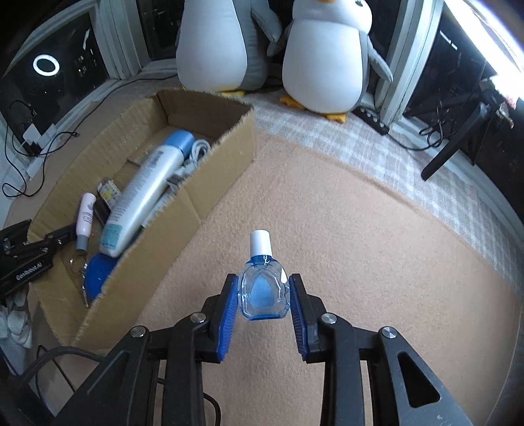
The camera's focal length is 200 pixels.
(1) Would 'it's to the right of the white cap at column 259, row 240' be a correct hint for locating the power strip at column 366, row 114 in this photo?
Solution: Yes
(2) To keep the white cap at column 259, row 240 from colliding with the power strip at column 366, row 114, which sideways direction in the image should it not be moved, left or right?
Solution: Right
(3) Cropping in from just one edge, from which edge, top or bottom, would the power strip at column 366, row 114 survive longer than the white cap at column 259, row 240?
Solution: Bottom
